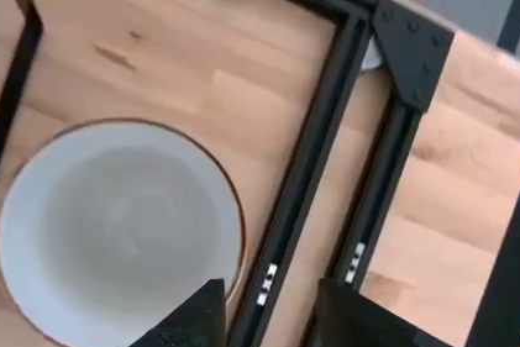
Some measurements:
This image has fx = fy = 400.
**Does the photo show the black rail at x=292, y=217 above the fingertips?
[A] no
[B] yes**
B

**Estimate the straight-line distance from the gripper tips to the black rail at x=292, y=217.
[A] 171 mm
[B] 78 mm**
A

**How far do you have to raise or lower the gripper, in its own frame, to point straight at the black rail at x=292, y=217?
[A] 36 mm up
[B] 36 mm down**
B

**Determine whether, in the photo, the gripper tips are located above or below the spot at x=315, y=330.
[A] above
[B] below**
A

